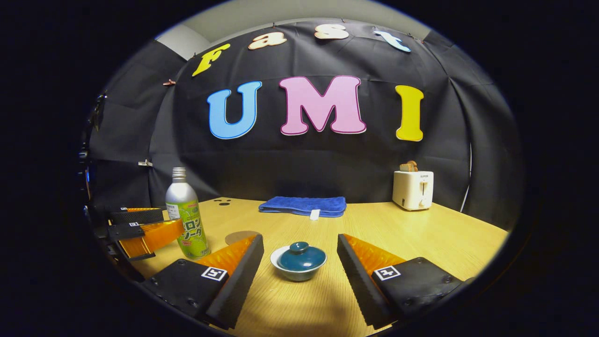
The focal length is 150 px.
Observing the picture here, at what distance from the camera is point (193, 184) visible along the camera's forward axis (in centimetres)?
81.6

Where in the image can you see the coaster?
[241,237]

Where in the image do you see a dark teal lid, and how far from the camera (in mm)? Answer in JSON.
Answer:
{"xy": [302, 256], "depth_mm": 177}

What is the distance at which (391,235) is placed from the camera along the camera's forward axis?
307mm

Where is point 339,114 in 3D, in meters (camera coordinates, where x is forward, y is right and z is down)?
(0.596, 0.170, -0.290)

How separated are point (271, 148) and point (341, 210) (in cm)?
44.7

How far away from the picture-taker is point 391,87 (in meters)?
0.497

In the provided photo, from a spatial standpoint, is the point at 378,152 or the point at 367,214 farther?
the point at 378,152

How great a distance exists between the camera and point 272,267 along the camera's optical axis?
223 mm

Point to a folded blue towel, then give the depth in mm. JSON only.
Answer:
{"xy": [303, 205], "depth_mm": 619}

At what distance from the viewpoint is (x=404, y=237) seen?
28.2 centimetres

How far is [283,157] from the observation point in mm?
701

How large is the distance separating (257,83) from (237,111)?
195 mm

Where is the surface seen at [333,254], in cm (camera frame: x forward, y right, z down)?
(26.3, 6.9, 19.2)

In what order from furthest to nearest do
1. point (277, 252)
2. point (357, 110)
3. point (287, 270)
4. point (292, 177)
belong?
point (292, 177) → point (357, 110) → point (277, 252) → point (287, 270)

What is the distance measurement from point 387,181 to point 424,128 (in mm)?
362

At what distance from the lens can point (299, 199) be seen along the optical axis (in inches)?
27.83

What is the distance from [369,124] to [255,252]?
67.0 cm

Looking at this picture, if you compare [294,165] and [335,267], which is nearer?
[335,267]

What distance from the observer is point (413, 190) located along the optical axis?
438 mm

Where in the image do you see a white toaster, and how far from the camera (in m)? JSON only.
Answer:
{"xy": [412, 189], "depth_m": 0.442}
